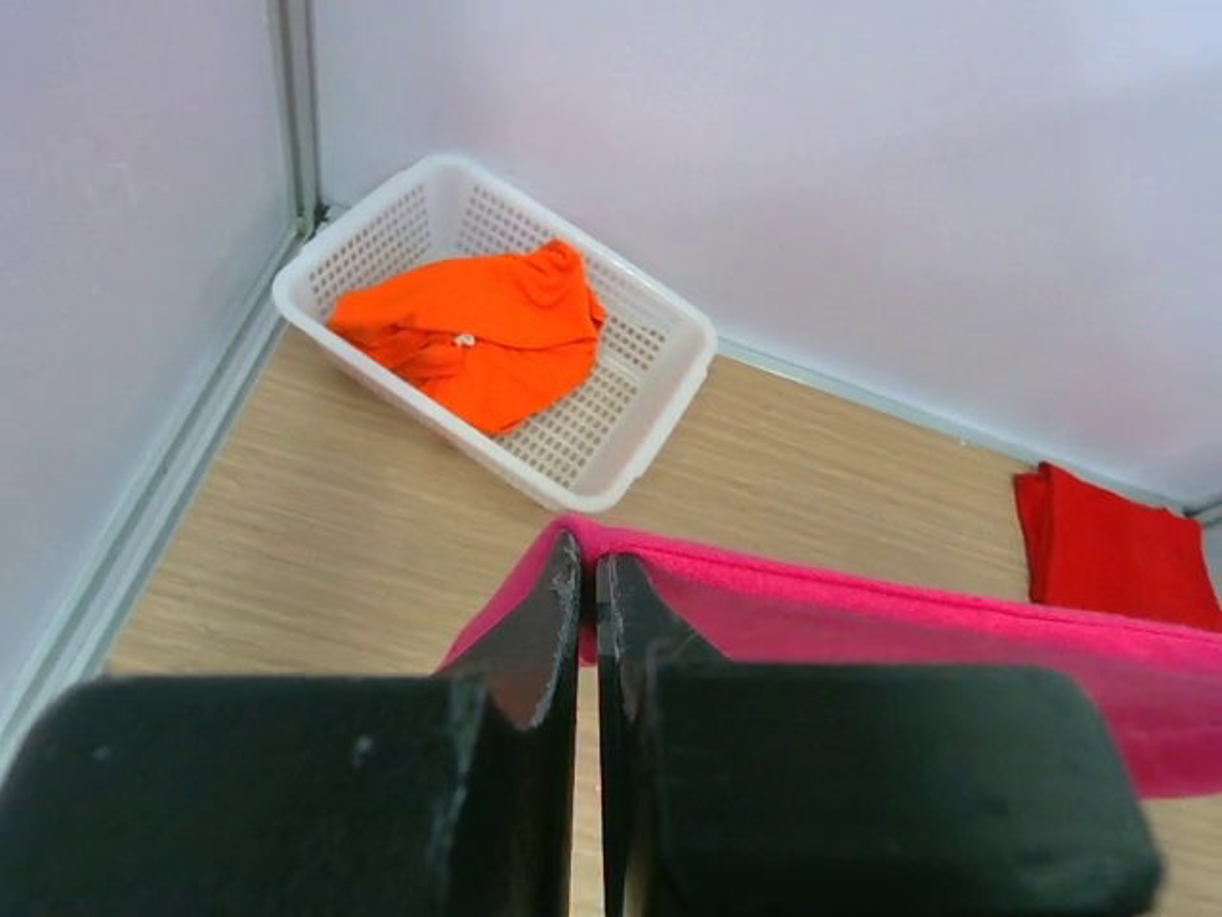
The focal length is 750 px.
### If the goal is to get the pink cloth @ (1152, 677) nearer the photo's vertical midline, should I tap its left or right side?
right

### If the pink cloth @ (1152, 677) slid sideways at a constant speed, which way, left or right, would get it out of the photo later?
left

